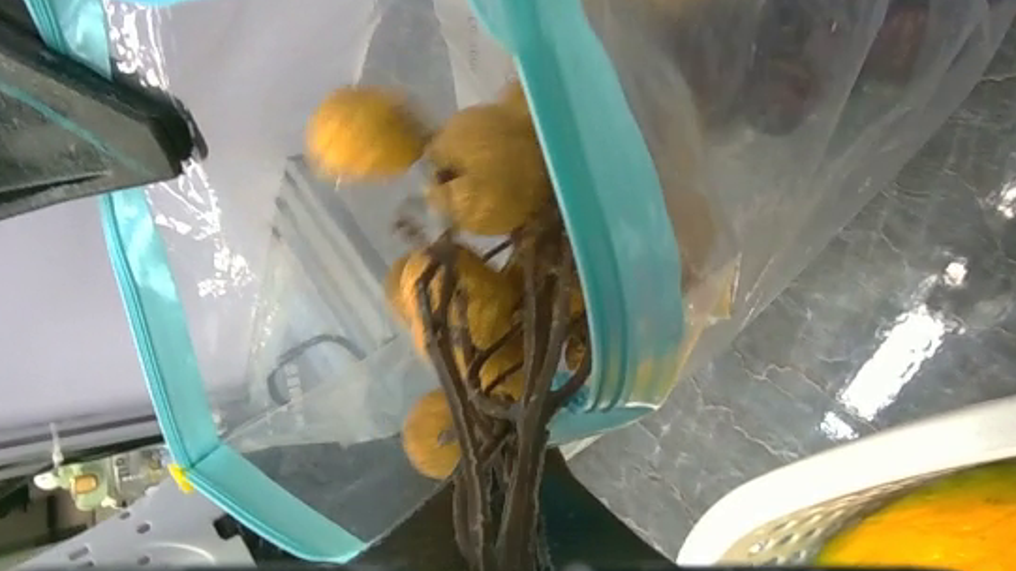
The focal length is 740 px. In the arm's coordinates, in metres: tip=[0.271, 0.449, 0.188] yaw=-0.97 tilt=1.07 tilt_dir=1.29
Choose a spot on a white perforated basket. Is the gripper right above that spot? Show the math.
White perforated basket: pixel (780, 517)
Going straight down, the gripper lands at: (888, 344)
Error right in the image ≈ 0.009 m, after correcting for the viewing angle (in raw pixels, the point is left of the landing spot)
Error up in the image ≈ -0.039 m
Image right, in the arm's axes = (cos(yaw), sin(yaw)) = (cos(-0.97), sin(-0.97)) = (0.565, -0.825)
Image up, in the arm's axes = (-sin(yaw), cos(yaw)) = (0.825, 0.565)
Move = error right × image right + error up × image up = 0.009 × (0.565, -0.825) + (-0.039) × (0.825, 0.565) = (-0.027, -0.029) m
Target = tip + move = (0.271, 0.449) + (-0.027, -0.029) = (0.244, 0.420) m
Distance to move = √((-0.027)² + (-0.029)²) = 0.040 m
Lined up (within 0.02 m)? 0.040 ≥ 0.02, so no
